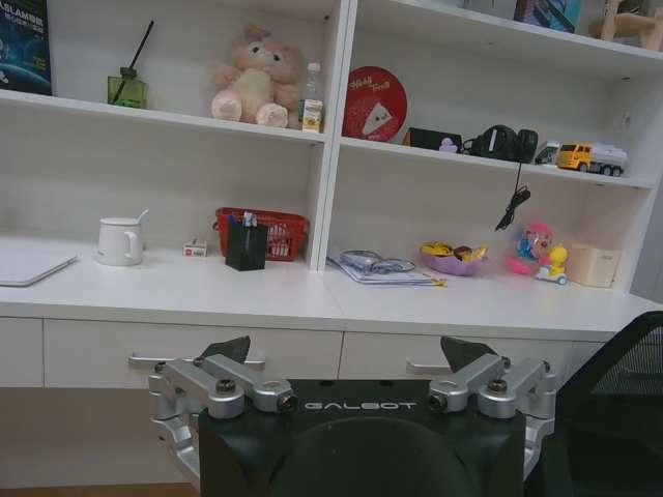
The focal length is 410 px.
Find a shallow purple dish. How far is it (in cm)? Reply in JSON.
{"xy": [450, 264], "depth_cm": 118.3}
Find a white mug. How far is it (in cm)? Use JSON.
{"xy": [120, 237], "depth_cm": 87.0}
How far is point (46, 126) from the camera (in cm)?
108.4
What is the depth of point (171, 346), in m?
0.690
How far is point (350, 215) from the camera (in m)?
1.286
